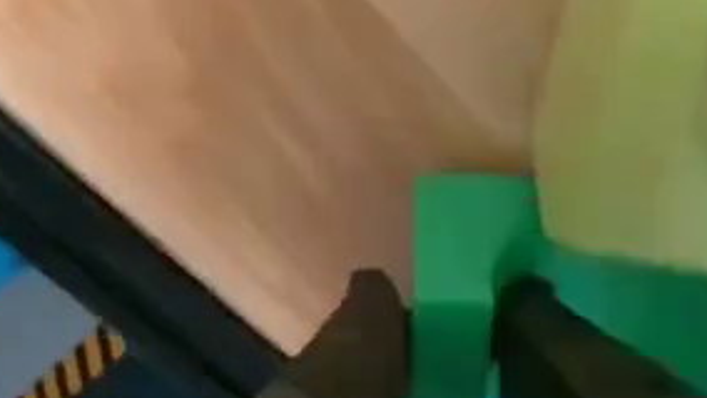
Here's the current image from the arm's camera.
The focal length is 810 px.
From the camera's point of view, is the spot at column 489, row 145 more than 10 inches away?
No
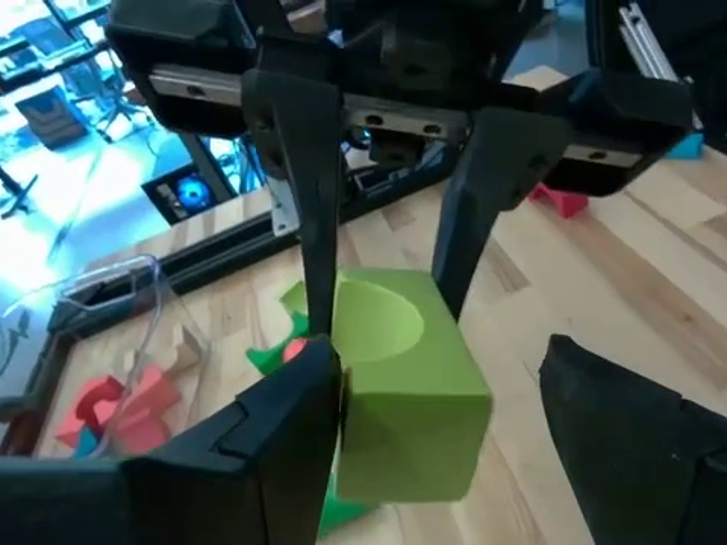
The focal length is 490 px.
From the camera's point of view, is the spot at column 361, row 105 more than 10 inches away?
No
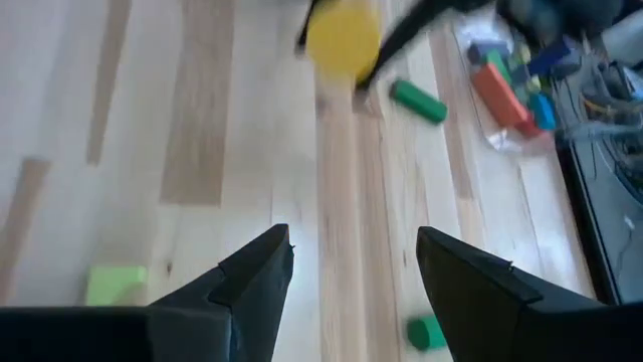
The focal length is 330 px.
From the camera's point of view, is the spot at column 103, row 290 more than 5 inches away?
Yes
